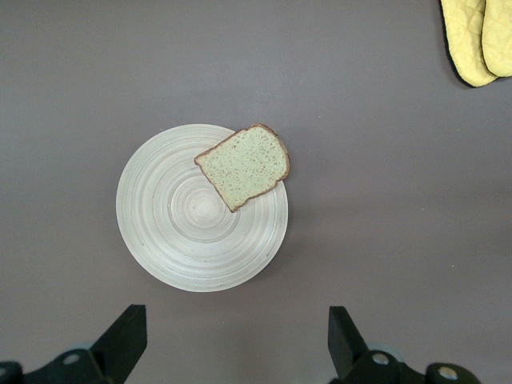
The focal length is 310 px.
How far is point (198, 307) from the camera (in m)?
0.609
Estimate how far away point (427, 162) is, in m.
0.555
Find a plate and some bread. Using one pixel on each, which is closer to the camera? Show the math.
Plate: pixel (180, 231), depth ≈ 57.4 cm
Bread: pixel (248, 163), depth ≈ 50.8 cm
Depths: 50.8 < 57.4
Answer: bread
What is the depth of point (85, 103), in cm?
54.5
